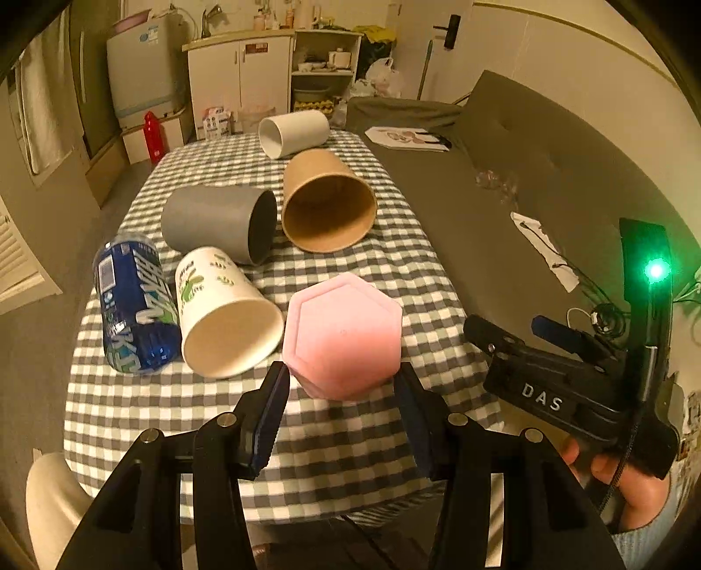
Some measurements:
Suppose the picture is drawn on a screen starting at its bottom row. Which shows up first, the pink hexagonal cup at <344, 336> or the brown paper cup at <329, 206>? the pink hexagonal cup
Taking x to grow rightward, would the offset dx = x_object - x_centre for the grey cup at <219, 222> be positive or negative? negative
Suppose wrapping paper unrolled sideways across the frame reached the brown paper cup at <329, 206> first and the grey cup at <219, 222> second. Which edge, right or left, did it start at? right
